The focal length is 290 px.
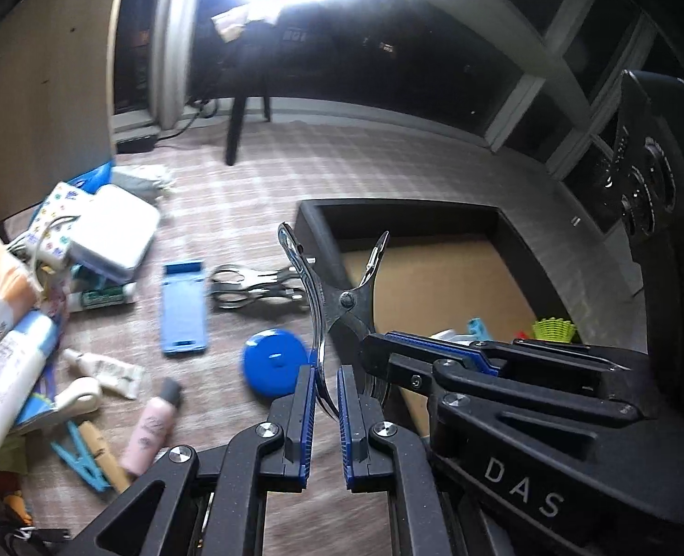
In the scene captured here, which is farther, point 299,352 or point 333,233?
point 333,233

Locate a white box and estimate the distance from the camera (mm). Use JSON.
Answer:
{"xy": [115, 235], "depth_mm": 170}

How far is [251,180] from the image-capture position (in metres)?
0.30

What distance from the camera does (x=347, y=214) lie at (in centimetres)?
26.2

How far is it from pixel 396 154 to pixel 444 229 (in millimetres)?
193

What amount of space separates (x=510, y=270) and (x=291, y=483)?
1.360 feet

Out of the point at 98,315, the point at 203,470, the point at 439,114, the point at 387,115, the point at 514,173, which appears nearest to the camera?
the point at 203,470

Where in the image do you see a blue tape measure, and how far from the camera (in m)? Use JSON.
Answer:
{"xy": [276, 363], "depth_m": 0.183}

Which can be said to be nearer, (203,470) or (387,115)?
(203,470)

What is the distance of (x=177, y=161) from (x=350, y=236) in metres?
0.23

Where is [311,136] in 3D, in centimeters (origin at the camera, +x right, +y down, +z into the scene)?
(-4.6, -22.3, 40.8)

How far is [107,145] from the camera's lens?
8.38 inches

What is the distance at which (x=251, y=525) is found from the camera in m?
0.04

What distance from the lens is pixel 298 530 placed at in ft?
0.42

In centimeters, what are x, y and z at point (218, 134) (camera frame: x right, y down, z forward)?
(-17.4, -20.9, 34.4)

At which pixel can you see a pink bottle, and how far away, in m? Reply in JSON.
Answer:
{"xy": [152, 430], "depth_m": 0.124}

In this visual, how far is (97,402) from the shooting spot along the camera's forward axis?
0.406ft

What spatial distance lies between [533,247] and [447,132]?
386 mm

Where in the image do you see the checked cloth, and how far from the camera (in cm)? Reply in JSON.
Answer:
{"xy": [378, 171], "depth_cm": 40.3}

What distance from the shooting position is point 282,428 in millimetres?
73

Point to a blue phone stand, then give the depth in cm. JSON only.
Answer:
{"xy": [183, 309], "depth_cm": 18.9}

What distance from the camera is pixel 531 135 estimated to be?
0.84 metres
